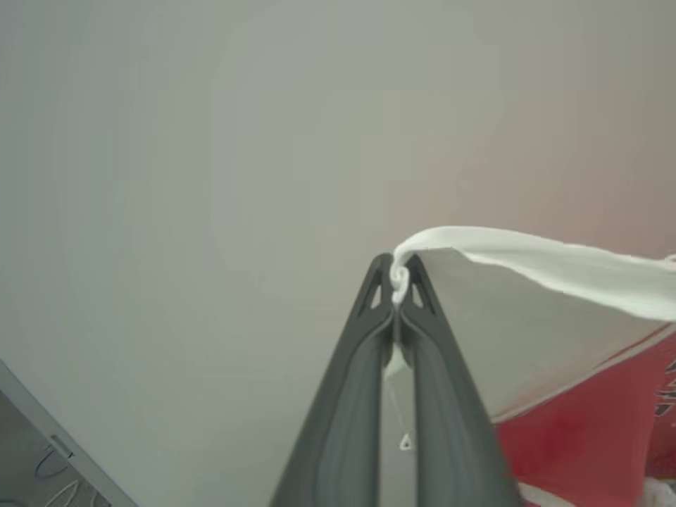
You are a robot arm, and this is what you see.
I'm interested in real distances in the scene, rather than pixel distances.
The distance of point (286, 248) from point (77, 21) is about 9 inches.
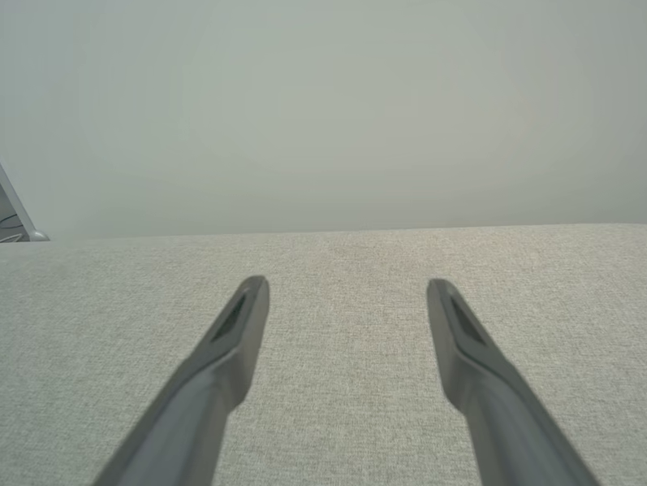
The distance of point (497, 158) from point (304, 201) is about 12 inches.
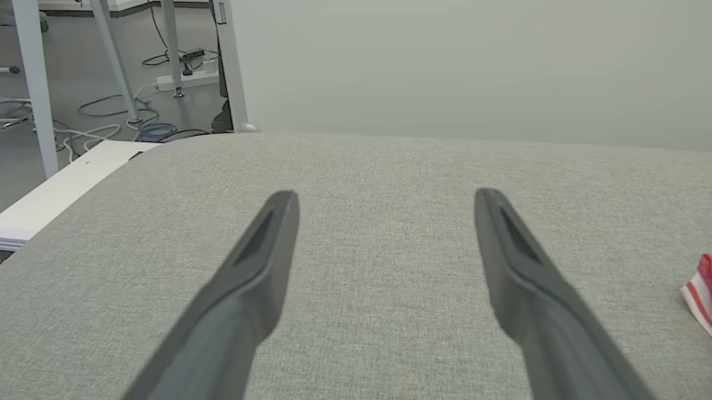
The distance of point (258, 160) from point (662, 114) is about 24 inches.
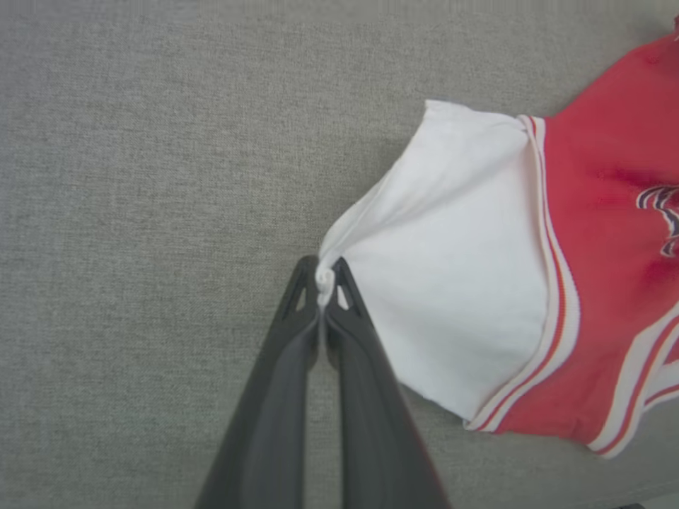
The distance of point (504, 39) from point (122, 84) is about 9 inches.
